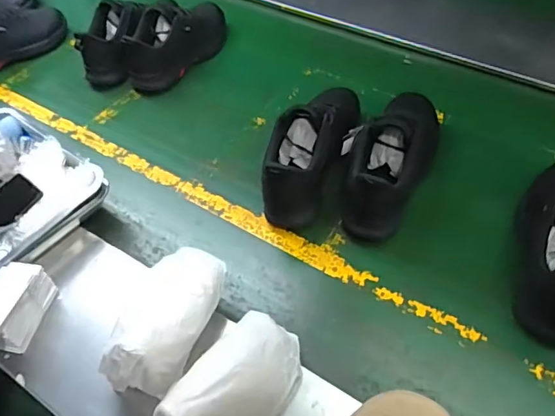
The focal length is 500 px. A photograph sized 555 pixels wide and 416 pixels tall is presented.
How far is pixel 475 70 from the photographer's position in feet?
3.673

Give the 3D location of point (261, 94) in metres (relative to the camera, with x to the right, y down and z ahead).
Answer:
(-0.036, -0.251, 1.128)

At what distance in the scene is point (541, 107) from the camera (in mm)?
1032

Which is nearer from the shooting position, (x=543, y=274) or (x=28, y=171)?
(x=543, y=274)

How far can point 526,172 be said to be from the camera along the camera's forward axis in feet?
3.039

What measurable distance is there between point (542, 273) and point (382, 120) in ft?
1.080

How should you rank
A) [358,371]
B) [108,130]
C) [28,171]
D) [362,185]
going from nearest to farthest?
[358,371]
[362,185]
[28,171]
[108,130]

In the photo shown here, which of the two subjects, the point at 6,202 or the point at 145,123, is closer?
the point at 6,202

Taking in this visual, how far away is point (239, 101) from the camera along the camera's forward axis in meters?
1.127

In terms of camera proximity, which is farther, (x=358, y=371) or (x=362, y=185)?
(x=362, y=185)

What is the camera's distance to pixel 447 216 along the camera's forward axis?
2.886ft

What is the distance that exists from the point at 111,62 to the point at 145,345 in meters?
0.717

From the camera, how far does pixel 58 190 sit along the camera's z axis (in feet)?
2.794

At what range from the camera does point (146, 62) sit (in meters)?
1.085

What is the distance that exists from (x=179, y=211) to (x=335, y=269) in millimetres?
305

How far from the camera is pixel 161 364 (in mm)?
618

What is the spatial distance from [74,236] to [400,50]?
819 millimetres

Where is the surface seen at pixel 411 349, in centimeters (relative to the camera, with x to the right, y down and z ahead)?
(19.3, 20.3, 71.3)

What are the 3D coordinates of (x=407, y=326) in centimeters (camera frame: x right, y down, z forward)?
(19.2, 17.5, 73.6)

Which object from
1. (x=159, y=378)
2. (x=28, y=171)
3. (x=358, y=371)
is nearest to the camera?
(x=159, y=378)

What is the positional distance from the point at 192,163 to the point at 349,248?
1.400 feet

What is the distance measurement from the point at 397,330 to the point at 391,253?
16.2 centimetres

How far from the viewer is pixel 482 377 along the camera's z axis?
692 mm
